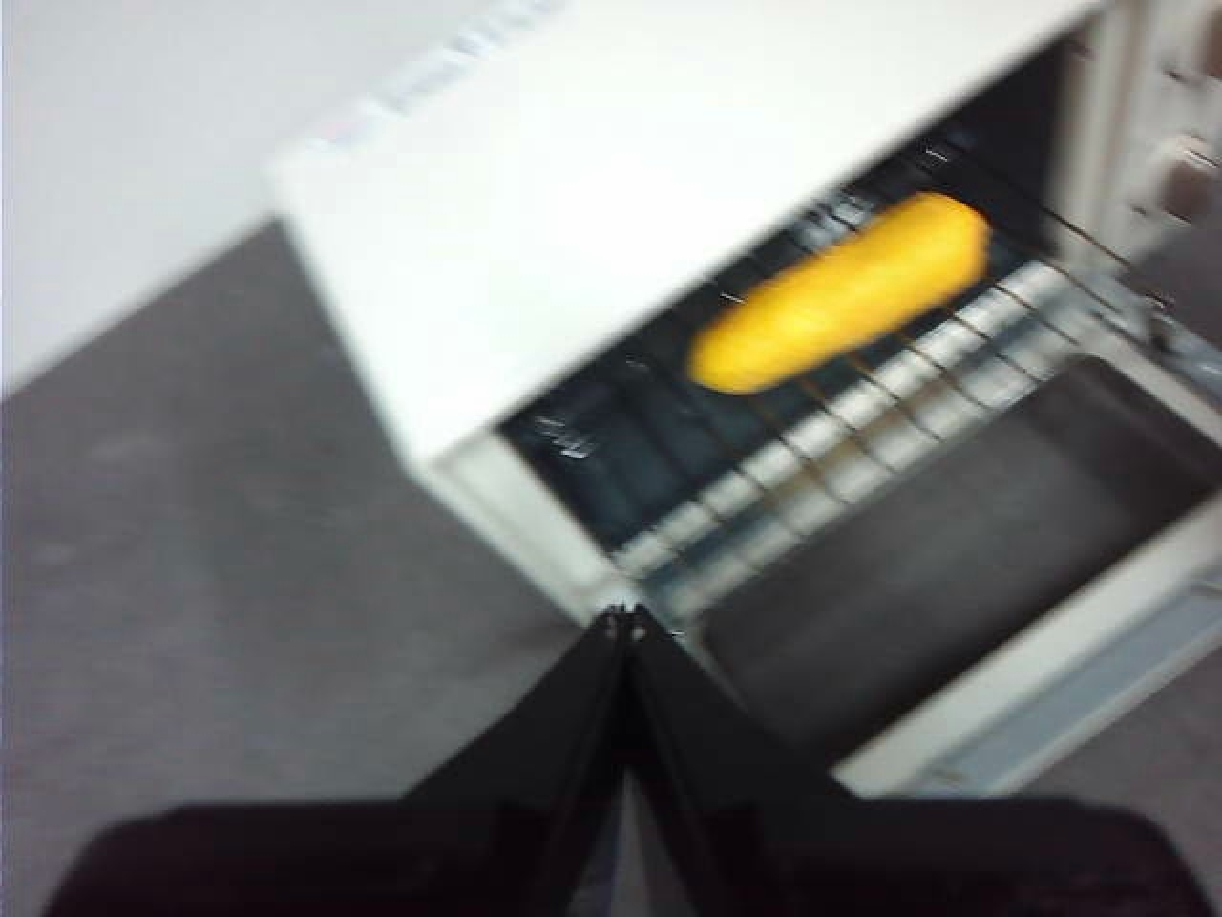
Along its longest axis, how long is the corn?
1. 8 in
2. 5 in
2.

Guess how far the corn is from the lens.
1. 21 in
2. 35 in
3. 13 in
3.

Is the breadth of the corn smaller than 1 in?
1. Yes
2. No
2.

